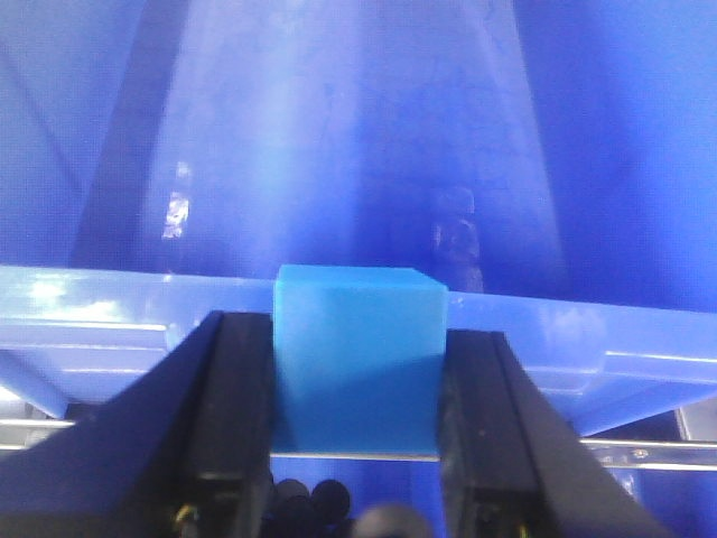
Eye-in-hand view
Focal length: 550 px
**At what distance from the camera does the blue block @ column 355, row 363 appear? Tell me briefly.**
Estimated at 10.3 centimeters.

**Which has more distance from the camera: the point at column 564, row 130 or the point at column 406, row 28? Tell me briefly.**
Farther: the point at column 406, row 28

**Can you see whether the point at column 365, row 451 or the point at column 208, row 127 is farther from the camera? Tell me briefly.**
The farther one is the point at column 208, row 127.

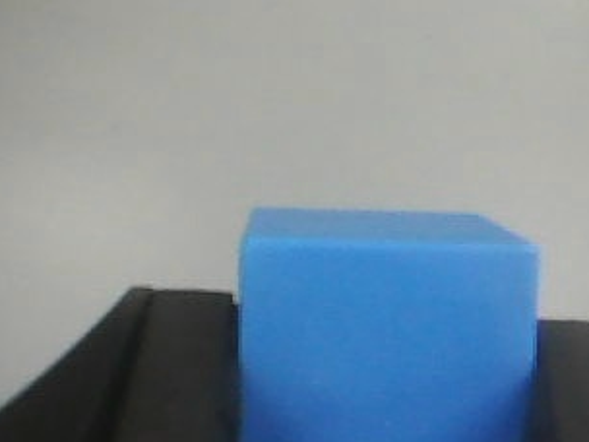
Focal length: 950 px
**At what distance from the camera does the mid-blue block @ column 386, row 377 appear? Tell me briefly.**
Estimated at 10.6 centimeters.

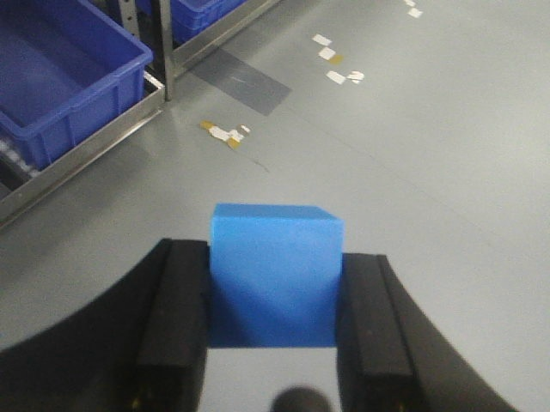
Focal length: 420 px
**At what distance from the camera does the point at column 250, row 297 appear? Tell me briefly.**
Estimated at 10.4 centimeters.

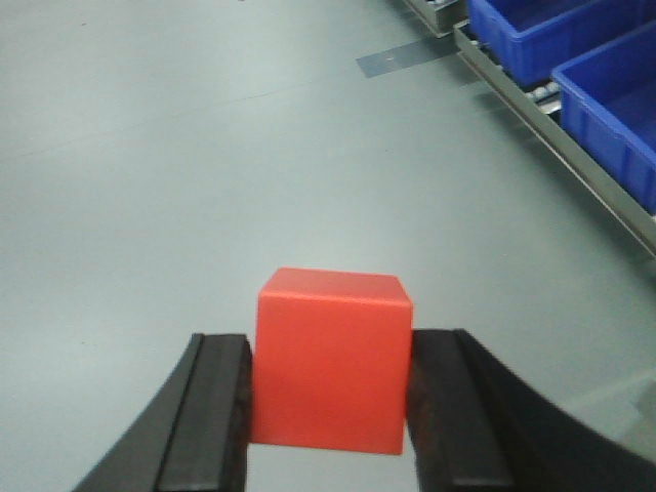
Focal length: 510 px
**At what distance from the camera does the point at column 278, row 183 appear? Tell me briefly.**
Estimated at 135.5 centimeters.

